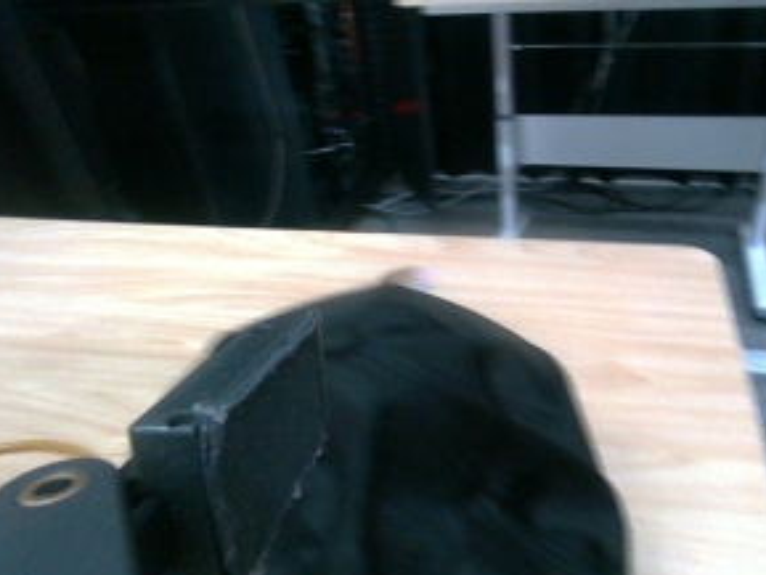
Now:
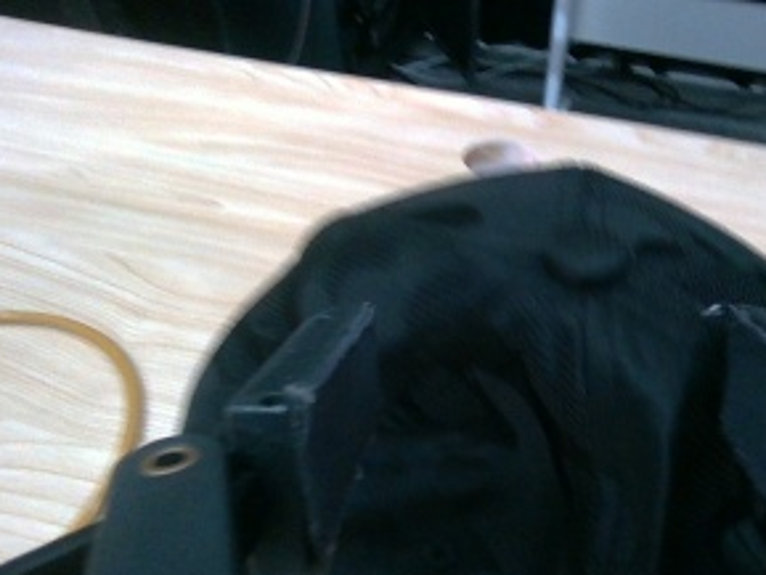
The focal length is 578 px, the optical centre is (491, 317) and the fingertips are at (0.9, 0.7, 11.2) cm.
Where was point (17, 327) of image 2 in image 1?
[18, 453]
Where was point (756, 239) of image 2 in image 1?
[607, 317]
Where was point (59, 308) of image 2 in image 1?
[52, 435]
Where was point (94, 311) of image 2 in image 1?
[80, 434]
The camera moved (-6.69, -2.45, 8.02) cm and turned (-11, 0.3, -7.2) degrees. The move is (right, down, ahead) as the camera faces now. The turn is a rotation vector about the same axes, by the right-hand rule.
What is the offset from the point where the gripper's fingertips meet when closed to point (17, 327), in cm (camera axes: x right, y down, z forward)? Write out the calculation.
In image 1: (18, 453)
Lens distortion: small
Without the rotation = (18, 453) rotated by (11, -0.3, 7.2) degrees = (15, 281)
Disparity in y = 281 - 327 = -46 px
Pixels from centre = 281 - 317 = -36 px
Depth = (focal length · move down - pixels from centre · move ahead) / disparity = (578 · (-2.45) - (-36) · 8.02) / (-46) = (-1416.1 - (-288.72)) / (-46) = -1127.38 / (-46) = 24.5 cm
Right of the camera ≈ -20.3 cm
Down from the camera ≈ 0.4 cm
From the fingertips = (right, down, depth) - fingertips = (-20.3, 0.4, 24.5) - (0.9, 0.7, 11.2) = (-21.2, -0.3, 13.3) cm
Would closing now pinch that exact spot? no
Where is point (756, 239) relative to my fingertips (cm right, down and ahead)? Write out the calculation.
In image 1: (607, 317)
Lens distortion: small
Without the rotation = (607, 317) rotated by (11, -0.3, 7.2) degrees = (612, 220)
Disparity in x = 612 - 756 = -144 px
Pixels from centre = 612 - 491 = 121 px
Depth = (focal length · move right - pixels from centre · move ahead) / disparity = (578 · (-6.69) - 121 · 8.02) / (-144) = (-3866.82 - 970.42) / (-144) = -4837.24 / (-144) = 33.6 cm
Right of the camera = (x - centre x) · depth / focal length = (756 - 491) · 33.6 / 578 = 15.4 cm
Down from the camera = (y - centre y) · depth / focal length = (239 - 317) · 33.6 / 578 = -4.5 cm
From the fingertips = (right, down, depth) - fingertips = (15.4, -4.5, 33.6) - (0.9, 0.7, 11.2) = (14.5, -5.2, 22.4) cm
Would closing now pinch that exact spot? no
